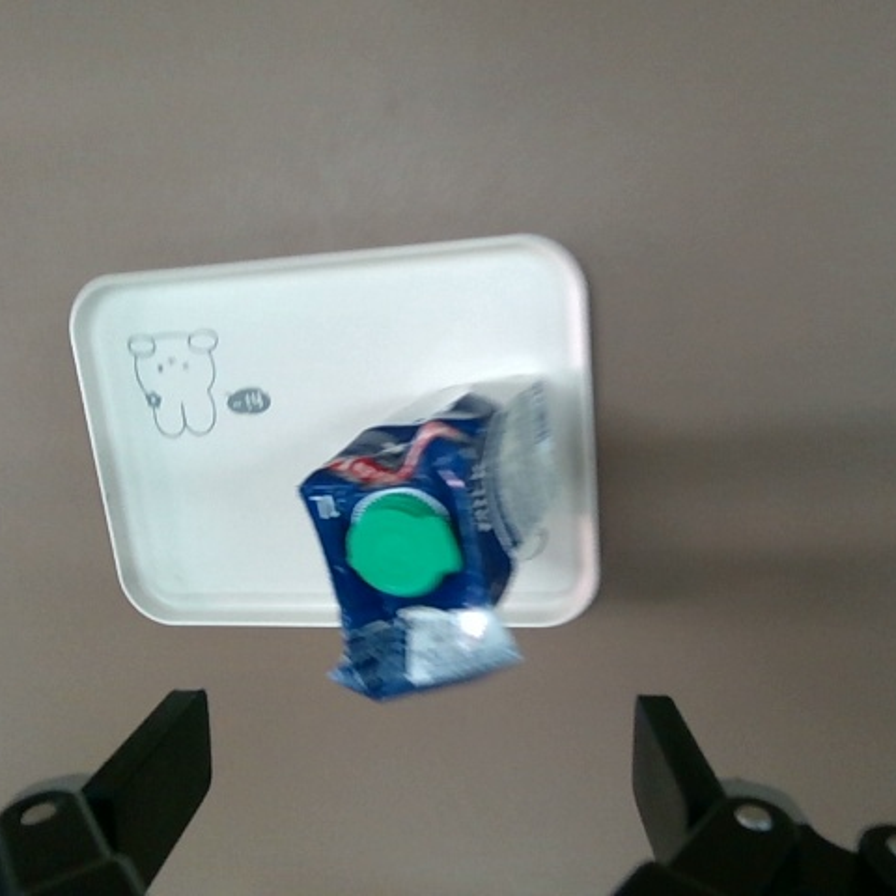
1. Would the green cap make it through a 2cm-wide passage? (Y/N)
N
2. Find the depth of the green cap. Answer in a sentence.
The depth is 25.8cm.
